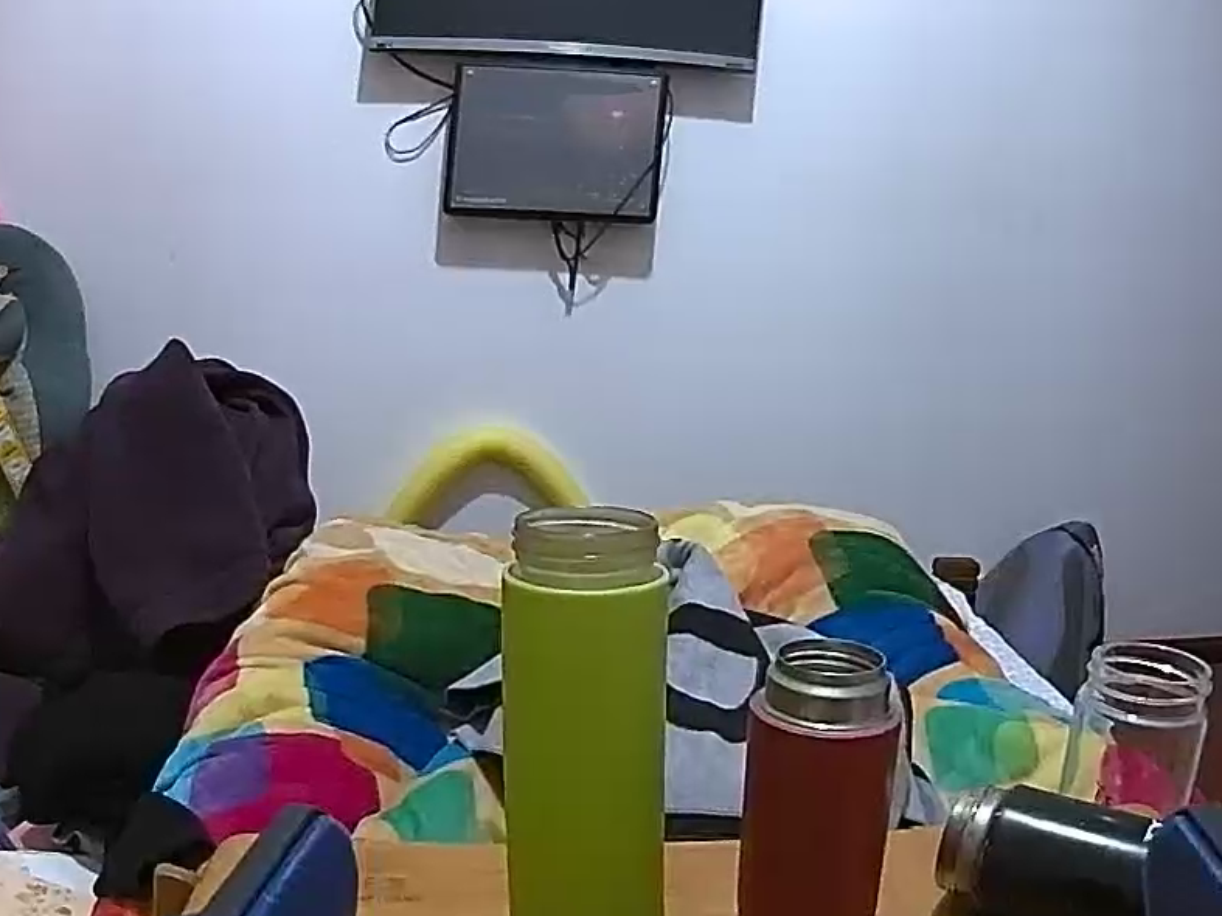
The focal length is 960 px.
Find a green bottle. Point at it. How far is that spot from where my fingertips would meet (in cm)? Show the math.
Where the fingertips would meet: pixel (753, 791), depth ~ 13.1 cm
Green bottle: pixel (584, 586), depth ~ 32.4 cm
Forward = object depth - fingertip depth = 32.4 - 13.1 = 19.3 cm
Right of the fingertips ~ -5.8 cm
Down from the fingertips ~ -2.0 cm
Total distance = sqrt(forward**2 + right**2 + down**2) = sqrt(19.3**2 + (-5.8)**2 + (-2.0)**2) = 20.3 cm
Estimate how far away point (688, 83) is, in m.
1.73
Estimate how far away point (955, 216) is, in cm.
192.5
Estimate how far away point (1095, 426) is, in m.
2.14
